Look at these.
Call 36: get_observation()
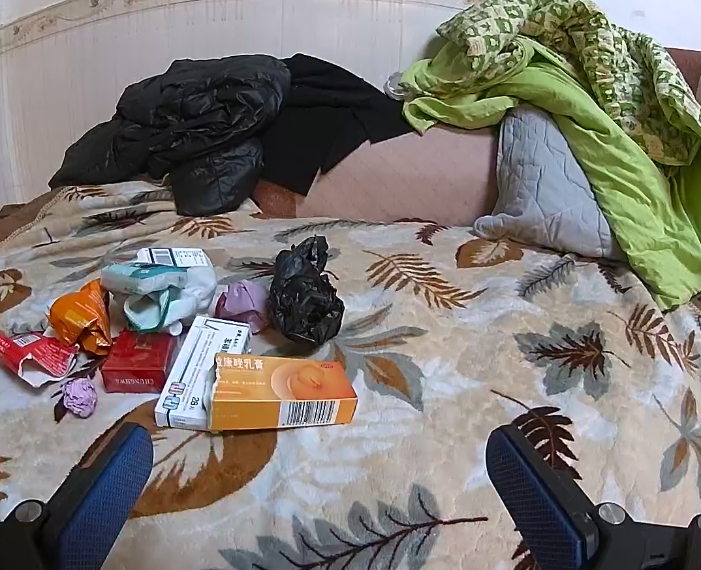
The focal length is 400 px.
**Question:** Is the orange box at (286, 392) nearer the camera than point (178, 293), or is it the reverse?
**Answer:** the orange box at (286, 392)

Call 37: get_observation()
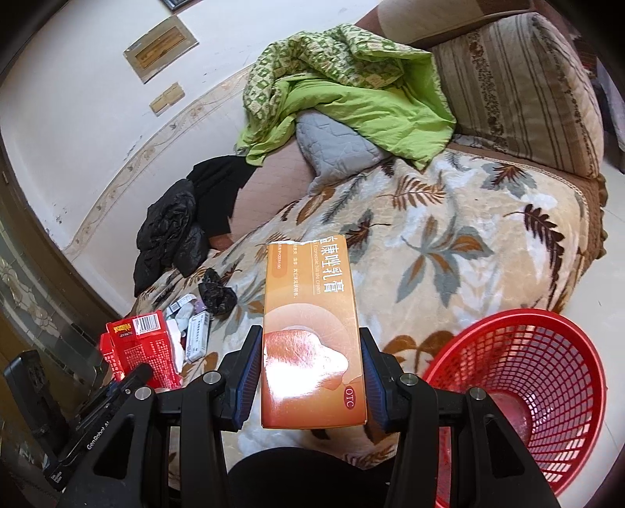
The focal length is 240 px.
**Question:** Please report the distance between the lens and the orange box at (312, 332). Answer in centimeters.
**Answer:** 10.9 cm

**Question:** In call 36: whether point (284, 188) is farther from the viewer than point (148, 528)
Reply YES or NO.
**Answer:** YES

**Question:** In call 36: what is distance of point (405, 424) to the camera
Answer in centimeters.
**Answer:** 28.7 cm

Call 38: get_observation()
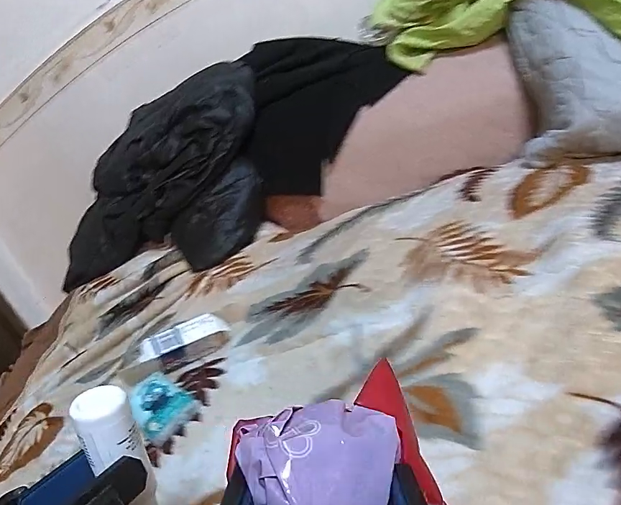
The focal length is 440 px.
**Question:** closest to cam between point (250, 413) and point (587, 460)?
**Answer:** point (587, 460)

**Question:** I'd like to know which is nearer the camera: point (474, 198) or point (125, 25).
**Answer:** point (474, 198)

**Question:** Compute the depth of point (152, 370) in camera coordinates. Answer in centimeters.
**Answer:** 42.0 cm

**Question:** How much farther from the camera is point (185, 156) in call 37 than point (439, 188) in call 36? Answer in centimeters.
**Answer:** 15.7 cm

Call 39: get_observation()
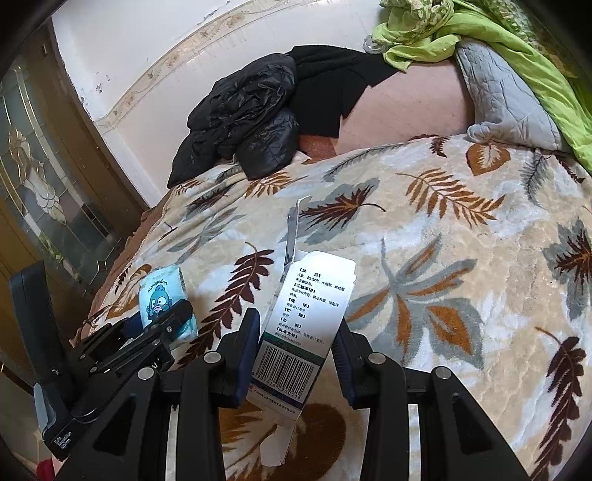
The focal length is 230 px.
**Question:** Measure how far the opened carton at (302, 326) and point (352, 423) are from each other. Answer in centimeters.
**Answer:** 10.2 cm

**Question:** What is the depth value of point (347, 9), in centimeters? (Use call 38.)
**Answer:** 86.2 cm

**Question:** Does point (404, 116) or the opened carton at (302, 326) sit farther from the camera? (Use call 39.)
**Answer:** point (404, 116)

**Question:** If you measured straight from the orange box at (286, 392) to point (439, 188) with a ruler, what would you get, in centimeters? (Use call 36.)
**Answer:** 60.7 cm

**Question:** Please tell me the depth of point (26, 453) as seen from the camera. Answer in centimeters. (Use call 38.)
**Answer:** 42.4 cm

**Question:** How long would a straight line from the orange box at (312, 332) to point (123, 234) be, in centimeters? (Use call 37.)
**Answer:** 135.6 cm

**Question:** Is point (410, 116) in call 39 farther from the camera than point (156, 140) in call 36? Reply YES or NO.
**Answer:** NO

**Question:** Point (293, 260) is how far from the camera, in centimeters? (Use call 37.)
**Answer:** 13.2 cm

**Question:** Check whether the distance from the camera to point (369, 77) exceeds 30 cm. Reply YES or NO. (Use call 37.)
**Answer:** YES

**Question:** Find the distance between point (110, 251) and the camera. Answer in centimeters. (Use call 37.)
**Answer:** 101.7 cm

